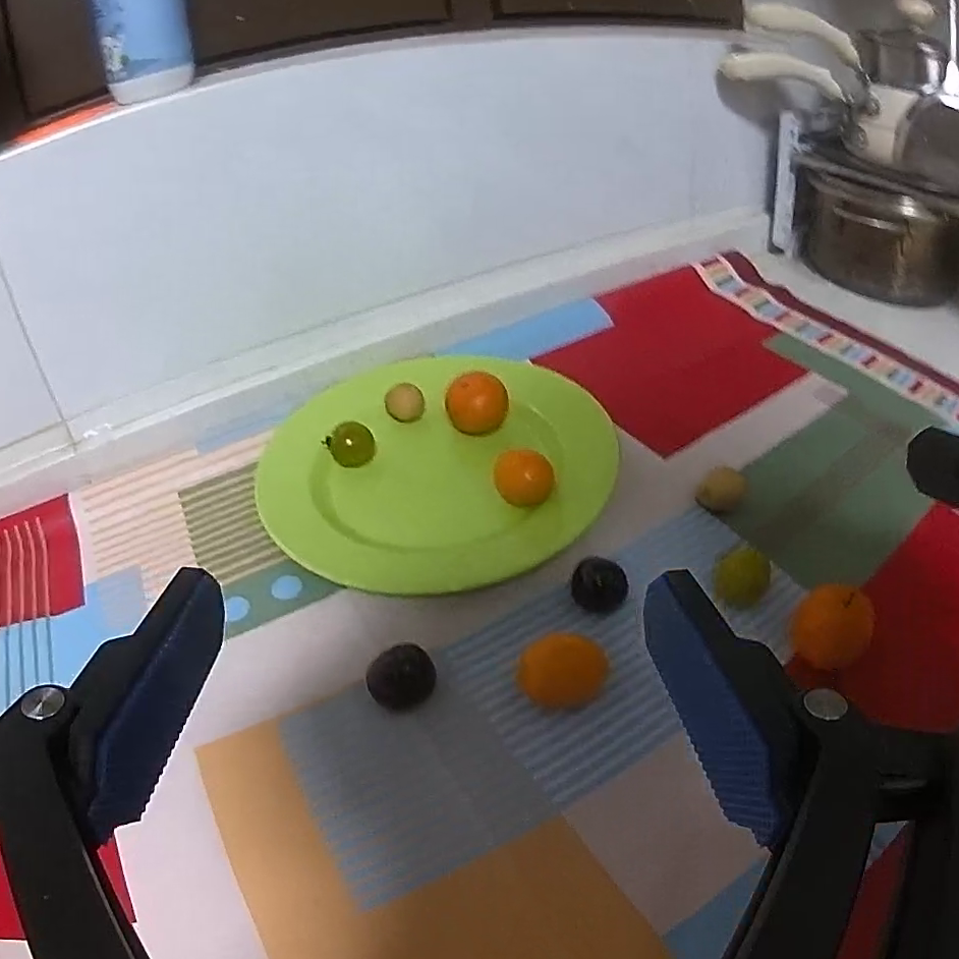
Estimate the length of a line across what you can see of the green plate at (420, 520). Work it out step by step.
Actual size ~ 21.1 cm
Edge pixels: (256, 486), (617, 465)
Size in the image = sqrt((617 - 256)**2 + (486 - 465)**2) = 362 px
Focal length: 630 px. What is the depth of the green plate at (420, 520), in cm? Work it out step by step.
Distance = focal length * actual size / size in the image = 630 * 21.1 / 362 = 36.7 cm
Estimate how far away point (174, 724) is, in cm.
8.2
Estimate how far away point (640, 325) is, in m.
0.50
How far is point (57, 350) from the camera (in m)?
0.35
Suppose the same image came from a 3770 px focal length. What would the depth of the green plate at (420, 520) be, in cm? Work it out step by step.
Distance = focal length * actual size / size in the image = 3770 * 21.1 / 362 = 219.7 cm
